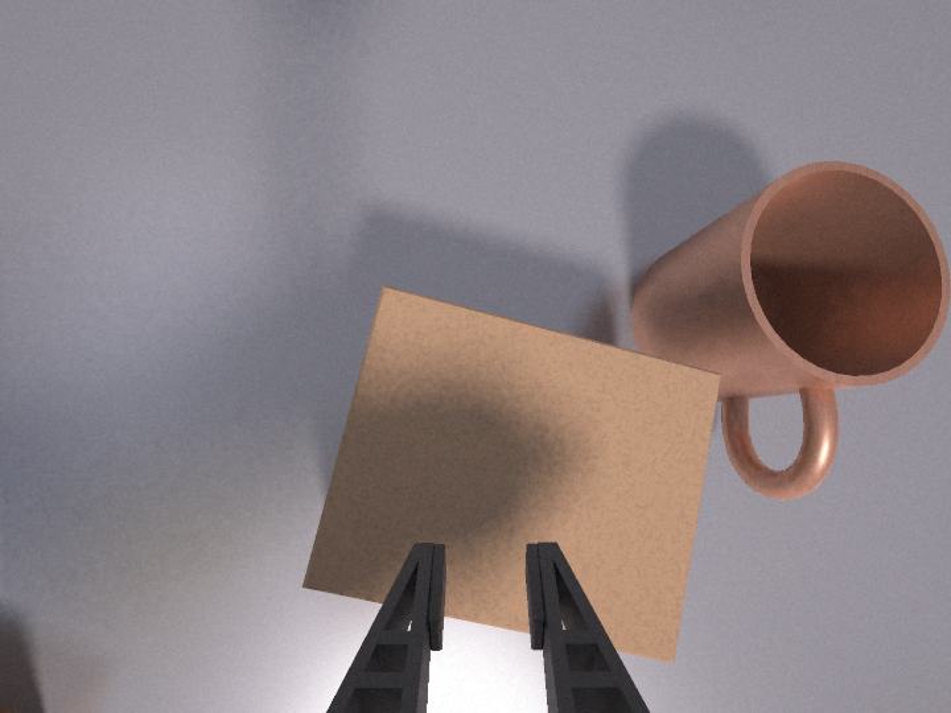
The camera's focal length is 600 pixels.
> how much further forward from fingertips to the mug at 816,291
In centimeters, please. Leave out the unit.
13.6
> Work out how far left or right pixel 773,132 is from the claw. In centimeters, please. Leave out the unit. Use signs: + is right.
13.6
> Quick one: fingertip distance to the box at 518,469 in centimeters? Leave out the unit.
4.3
